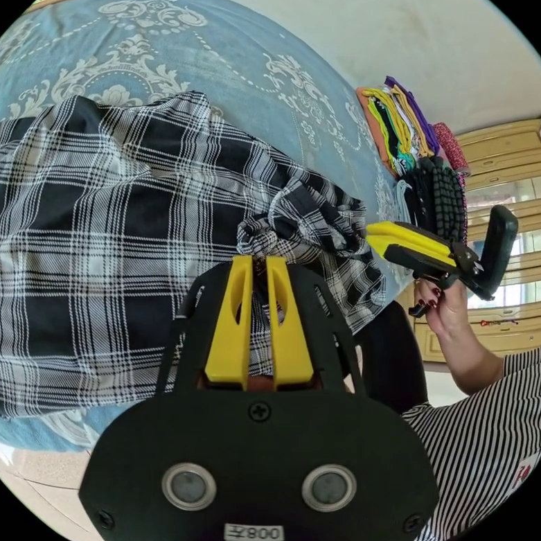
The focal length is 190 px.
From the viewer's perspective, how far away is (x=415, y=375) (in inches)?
16.20

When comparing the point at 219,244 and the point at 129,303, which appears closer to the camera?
the point at 129,303

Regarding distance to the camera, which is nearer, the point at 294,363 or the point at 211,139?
the point at 294,363

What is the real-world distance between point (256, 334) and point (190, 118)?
0.830 ft

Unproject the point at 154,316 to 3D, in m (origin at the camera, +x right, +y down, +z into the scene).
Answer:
(-0.096, 0.039, 0.142)

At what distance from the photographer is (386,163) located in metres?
0.697

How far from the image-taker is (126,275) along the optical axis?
132 mm

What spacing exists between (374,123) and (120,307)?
106.7 cm

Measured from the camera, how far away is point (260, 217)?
23.0cm

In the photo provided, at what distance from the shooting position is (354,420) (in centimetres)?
4.5

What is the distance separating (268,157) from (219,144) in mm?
68

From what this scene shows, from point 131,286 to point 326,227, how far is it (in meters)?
0.235

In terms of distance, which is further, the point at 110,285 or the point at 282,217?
the point at 282,217

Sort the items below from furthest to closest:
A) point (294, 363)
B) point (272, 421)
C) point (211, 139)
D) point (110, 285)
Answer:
point (211, 139)
point (110, 285)
point (294, 363)
point (272, 421)

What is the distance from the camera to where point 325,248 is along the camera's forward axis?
0.916ft

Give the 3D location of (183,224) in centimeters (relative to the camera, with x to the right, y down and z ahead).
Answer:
(-8.2, -4.4, 17.0)

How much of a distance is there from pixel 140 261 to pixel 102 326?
2.48 inches

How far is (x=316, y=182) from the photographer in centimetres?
30.3

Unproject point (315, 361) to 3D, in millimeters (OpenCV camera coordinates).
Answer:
(17, 34, 68)

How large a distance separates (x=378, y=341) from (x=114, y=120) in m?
0.738

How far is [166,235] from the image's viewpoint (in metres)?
0.159

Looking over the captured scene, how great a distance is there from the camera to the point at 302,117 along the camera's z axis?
0.336 meters

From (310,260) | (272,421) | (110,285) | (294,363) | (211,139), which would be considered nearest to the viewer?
(272,421)
